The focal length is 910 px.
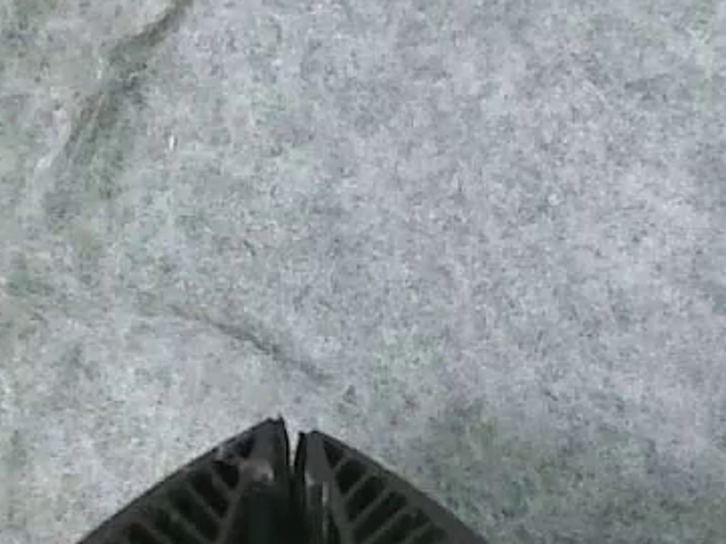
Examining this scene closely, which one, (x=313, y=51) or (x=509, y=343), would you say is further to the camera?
(x=313, y=51)

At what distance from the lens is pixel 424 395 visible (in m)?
0.163

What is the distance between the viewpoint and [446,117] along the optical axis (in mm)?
183

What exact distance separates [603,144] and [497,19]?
0.035m

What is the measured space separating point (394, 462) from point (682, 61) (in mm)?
99

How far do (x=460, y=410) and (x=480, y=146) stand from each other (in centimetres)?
5.3

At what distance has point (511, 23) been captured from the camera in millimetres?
189

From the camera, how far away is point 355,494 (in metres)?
0.111

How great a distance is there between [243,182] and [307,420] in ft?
0.163

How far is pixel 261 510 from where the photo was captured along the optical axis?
4.39 inches

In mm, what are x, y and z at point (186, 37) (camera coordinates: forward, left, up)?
(192, 37, 49)

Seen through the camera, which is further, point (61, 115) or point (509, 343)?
point (61, 115)

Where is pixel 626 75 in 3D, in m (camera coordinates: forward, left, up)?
(0.184, -0.053, 0.039)

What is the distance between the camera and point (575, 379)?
0.535 feet

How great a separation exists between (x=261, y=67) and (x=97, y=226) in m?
0.047

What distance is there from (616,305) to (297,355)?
0.060 meters

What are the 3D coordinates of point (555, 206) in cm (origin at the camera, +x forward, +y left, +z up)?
(17.5, -3.7, 1.3)

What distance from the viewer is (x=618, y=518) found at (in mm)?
154

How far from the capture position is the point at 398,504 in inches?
4.36

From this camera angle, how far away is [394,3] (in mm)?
193
